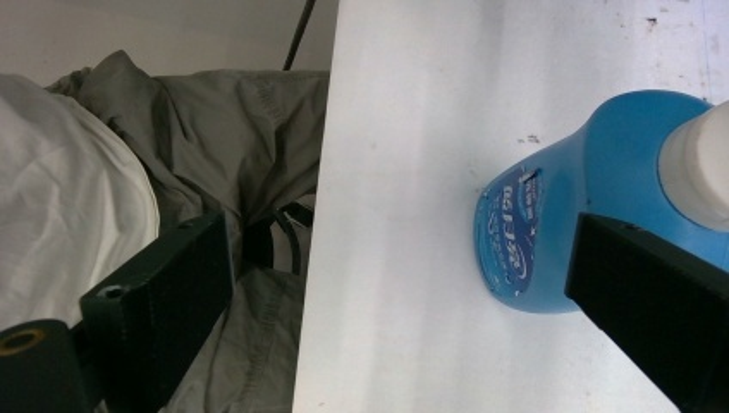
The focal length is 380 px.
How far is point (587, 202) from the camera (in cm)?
12.4
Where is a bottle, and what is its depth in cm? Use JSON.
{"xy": [637, 171], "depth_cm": 11.0}
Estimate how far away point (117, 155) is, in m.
0.379
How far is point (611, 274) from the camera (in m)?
0.083
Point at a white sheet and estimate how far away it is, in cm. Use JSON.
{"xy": [79, 219], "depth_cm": 33.3}
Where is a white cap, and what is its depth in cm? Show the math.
Location: (695, 150)
Edges: (693, 119), (693, 221)
Span in pixels = 221 − 119 = 102 px
True span ≈ 2.7 cm
Depth = focal length × true span ÷ span in pixels = 380 × 2.7 ÷ 102 = 10.1 cm
